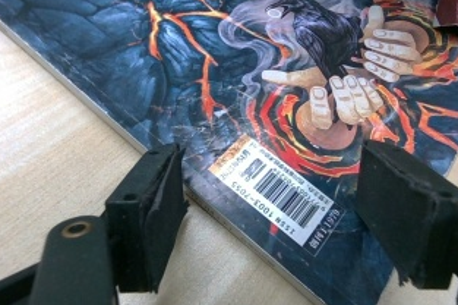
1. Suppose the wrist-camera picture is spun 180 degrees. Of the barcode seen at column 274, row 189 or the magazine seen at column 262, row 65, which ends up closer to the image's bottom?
The magazine
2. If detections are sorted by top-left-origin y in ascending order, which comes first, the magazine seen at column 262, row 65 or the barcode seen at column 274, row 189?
The magazine
